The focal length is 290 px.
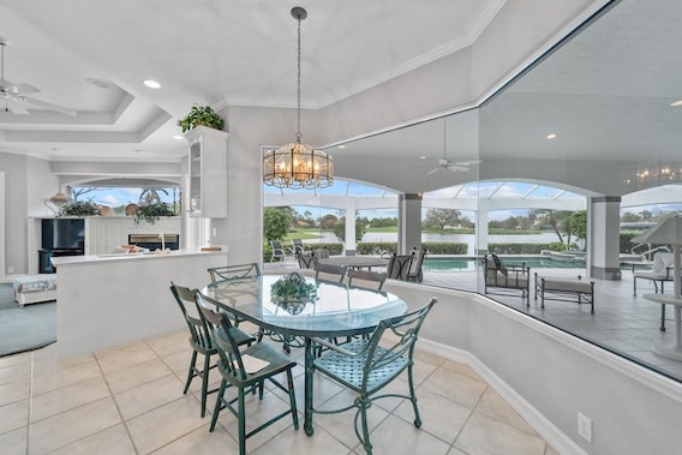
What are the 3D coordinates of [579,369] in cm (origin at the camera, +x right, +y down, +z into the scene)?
(132, 79, 157)

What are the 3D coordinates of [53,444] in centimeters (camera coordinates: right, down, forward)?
(-170, 128, 173)

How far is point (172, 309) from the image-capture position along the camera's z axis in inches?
137

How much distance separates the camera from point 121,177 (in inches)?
286

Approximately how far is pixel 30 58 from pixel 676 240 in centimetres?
581

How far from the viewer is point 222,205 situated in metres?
3.83

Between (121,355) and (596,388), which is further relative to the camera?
(121,355)

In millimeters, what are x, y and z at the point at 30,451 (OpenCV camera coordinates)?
(-1777, 1287, 1681)

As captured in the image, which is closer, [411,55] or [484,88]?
[484,88]

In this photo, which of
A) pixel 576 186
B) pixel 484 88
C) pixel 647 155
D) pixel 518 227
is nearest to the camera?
pixel 647 155

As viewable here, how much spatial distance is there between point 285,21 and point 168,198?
6.84 m

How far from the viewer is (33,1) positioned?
223 cm

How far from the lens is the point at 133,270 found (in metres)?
3.23

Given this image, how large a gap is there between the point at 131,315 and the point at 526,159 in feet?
14.3

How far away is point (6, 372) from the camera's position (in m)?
2.56

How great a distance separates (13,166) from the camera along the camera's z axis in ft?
20.5

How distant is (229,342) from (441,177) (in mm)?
5073

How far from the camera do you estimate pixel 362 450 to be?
1.67 metres

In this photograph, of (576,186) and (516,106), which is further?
(516,106)

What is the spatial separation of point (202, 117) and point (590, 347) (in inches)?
170

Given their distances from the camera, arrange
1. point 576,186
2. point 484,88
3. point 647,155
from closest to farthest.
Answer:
point 647,155 → point 576,186 → point 484,88

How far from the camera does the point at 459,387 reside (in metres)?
2.31

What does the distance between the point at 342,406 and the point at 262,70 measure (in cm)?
330
